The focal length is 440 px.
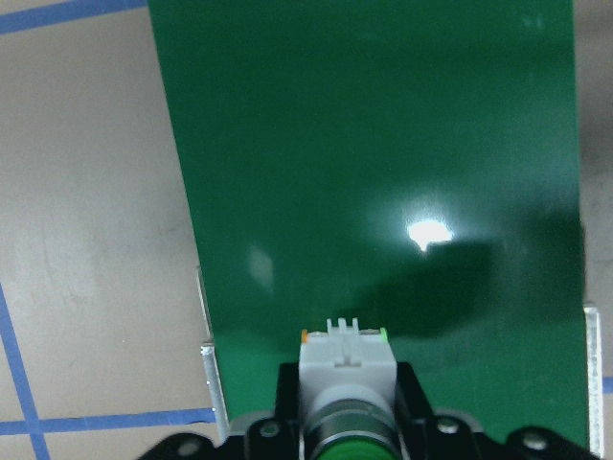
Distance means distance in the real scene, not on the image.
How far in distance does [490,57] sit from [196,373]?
0.23 meters

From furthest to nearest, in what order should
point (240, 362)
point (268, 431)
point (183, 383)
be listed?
point (183, 383)
point (240, 362)
point (268, 431)

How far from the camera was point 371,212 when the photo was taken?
6.77 inches

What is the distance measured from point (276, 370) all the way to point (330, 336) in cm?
4.0

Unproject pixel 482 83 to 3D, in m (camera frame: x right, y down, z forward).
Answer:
(0.061, -0.052, 0.160)

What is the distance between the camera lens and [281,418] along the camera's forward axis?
4.73 inches

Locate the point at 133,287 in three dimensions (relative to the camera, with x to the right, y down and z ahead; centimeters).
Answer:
(-10.6, 3.5, 26.2)

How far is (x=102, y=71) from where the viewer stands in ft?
0.79

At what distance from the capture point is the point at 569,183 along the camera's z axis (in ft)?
0.53

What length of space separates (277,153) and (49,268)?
18.0 cm

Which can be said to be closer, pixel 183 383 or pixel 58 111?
pixel 58 111

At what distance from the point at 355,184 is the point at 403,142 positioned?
0.078 ft

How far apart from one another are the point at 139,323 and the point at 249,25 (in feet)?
0.61

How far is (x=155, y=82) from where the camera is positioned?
23.9 cm

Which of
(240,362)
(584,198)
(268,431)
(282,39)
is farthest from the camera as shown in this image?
(584,198)

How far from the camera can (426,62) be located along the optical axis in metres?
0.16

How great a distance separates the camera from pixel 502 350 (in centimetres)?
17.8

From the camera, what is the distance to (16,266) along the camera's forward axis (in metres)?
0.27

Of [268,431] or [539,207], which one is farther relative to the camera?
[539,207]

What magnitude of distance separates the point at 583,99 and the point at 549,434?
18.4 centimetres

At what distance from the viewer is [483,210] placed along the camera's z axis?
0.17m

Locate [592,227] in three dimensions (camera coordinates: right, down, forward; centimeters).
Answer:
(15.0, 0.0, 23.6)
